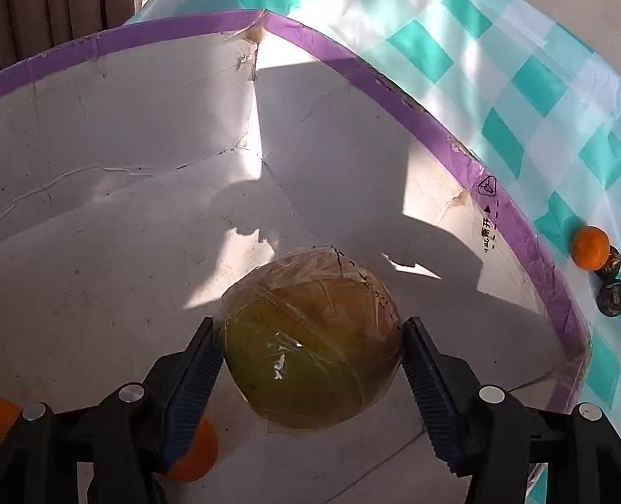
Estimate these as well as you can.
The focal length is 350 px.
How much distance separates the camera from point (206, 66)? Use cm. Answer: Maybe 18.9 centimetres.
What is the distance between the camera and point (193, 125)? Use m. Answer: 0.223 metres.
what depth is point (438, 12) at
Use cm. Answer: The depth is 27.9 centimetres.
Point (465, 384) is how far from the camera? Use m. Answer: About 0.080 metres from the camera.
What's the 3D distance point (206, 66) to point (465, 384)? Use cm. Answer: I get 21.1 centimetres.
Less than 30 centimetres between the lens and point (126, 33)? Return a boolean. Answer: True
